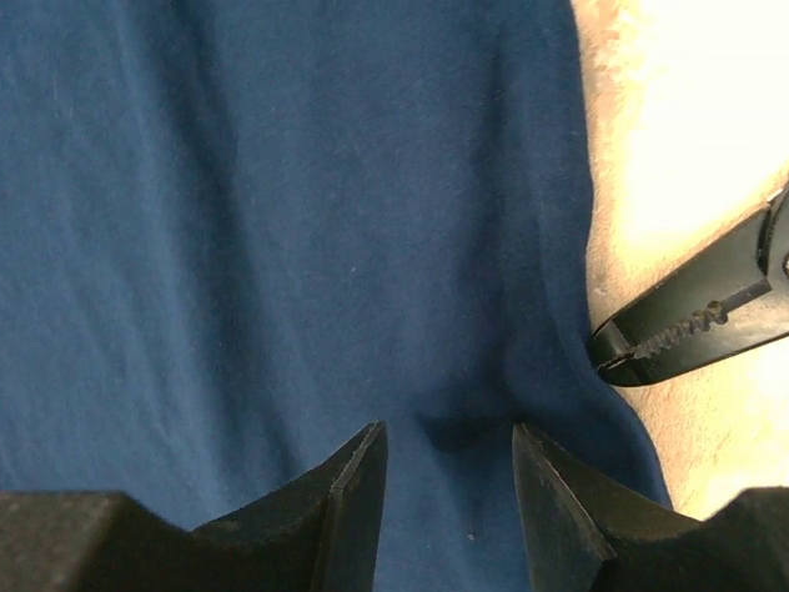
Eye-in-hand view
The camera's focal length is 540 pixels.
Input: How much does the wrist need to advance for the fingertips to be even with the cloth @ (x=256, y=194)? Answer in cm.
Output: 5.1
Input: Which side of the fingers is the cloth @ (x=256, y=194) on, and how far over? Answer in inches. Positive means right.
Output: -2.1
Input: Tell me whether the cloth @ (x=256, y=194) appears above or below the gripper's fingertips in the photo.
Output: above
